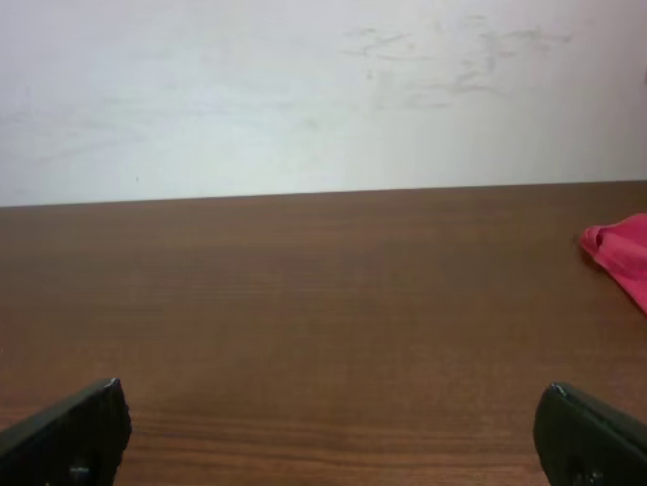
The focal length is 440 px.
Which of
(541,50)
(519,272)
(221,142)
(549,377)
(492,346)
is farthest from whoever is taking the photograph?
(221,142)

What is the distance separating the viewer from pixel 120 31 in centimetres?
55.4

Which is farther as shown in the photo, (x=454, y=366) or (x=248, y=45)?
(x=248, y=45)

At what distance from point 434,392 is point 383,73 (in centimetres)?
40.8

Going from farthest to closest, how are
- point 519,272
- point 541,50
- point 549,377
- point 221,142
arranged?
point 221,142 → point 541,50 → point 519,272 → point 549,377

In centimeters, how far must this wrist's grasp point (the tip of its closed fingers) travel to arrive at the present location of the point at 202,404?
25.2

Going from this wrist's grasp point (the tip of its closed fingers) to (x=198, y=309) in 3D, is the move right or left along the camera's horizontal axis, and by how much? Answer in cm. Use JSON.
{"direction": "left", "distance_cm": 11.9}

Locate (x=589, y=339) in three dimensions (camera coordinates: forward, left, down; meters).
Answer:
(0.336, -0.209, 0.075)

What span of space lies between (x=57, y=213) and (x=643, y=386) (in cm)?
72.3

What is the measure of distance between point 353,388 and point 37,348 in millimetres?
283

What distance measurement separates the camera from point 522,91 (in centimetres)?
55.4

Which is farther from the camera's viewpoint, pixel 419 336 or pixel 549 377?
pixel 419 336

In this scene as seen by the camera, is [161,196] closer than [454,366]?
No

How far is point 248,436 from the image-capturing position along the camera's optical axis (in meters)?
0.289

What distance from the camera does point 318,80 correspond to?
0.566 meters

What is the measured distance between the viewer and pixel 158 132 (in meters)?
0.611

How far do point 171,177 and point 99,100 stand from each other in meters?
0.137

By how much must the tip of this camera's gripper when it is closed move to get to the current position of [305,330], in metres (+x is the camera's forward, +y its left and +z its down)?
(0.283, 0.017, 0.040)

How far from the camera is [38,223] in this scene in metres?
0.626

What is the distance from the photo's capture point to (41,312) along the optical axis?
436mm

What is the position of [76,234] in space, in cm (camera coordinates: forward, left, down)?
(58.4, 32.8, -1.2)

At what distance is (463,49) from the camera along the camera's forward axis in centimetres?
53.7

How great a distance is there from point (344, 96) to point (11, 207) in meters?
0.543

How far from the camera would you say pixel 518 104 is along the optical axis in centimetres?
56.2

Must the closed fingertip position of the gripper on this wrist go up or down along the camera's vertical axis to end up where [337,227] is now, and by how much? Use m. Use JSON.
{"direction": "up", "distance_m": 0.054}

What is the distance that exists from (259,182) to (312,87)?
6.08 inches

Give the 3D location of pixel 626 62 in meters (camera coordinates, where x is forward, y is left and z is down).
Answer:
(0.527, -0.374, -0.223)
